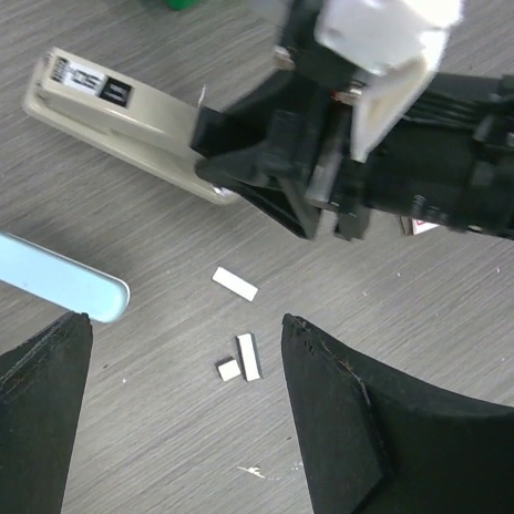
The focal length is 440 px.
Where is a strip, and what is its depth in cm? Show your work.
Pixel: (223, 277)
Endpoints: (215, 272), (255, 296)
Size in the image = sqrt((255 - 215)^2 + (296 - 272)^2) = 47 px
Physical size ≈ 3.7 cm
Distance from the camera = focal length * physical size / size in the image = 440 * 3.7 / 47 = 34.6 cm
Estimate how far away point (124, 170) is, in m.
0.325
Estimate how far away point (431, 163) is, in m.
0.157
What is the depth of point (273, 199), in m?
0.232
